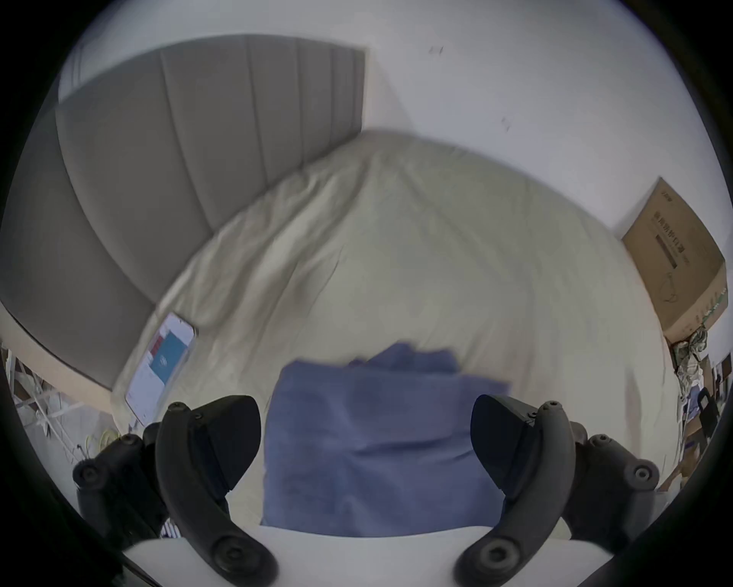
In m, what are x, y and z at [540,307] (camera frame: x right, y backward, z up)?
(0.278, -0.274, -0.022)

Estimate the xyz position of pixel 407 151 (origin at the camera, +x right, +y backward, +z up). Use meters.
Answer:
(0.132, -0.594, 0.463)

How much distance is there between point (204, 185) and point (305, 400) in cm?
34.3

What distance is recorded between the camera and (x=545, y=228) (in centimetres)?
41.8

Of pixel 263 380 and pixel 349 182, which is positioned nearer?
pixel 263 380

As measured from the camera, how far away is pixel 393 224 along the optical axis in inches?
13.74

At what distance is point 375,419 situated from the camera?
0.183 m

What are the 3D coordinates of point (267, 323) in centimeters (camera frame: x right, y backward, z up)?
(-11.7, -23.6, -3.5)

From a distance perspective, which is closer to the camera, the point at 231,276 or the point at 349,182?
the point at 231,276

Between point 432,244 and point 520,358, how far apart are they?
8.38 inches

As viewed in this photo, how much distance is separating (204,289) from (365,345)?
0.795 feet

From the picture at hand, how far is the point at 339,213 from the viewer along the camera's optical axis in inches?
14.12

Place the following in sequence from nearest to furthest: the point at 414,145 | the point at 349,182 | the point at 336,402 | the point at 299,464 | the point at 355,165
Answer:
1. the point at 299,464
2. the point at 336,402
3. the point at 349,182
4. the point at 355,165
5. the point at 414,145

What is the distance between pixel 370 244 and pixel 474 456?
1.000 feet

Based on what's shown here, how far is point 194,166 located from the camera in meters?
0.215

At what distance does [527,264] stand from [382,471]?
1.296ft

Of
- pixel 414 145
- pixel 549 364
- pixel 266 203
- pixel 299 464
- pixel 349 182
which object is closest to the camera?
pixel 299 464

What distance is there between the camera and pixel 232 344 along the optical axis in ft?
0.712

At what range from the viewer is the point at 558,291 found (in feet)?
0.980

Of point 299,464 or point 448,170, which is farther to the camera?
point 448,170

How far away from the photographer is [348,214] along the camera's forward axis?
0.357 meters

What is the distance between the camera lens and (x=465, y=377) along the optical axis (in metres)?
0.212

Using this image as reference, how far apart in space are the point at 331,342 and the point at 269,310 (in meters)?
0.088
